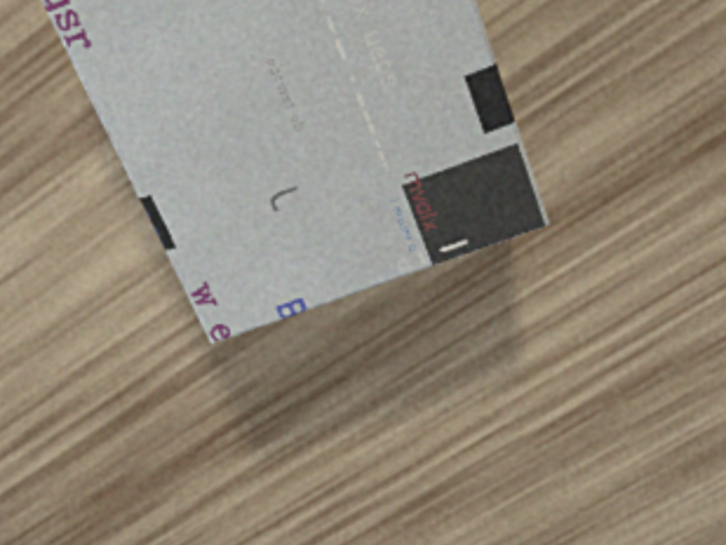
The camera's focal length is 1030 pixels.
| the box @ (283, 43) camera range | 15.9 centimetres |
| distance from camera to the spot at (121, 151) | 16.5 centimetres |
| depth to the spot at (121, 186) | 21.2 centimetres |
| camera depth of the spot at (633, 268) | 23.0 centimetres |
| the spot at (666, 66) camera distance | 20.9 centimetres |
| camera-to-spot at (640, 90) distance | 21.1 centimetres |
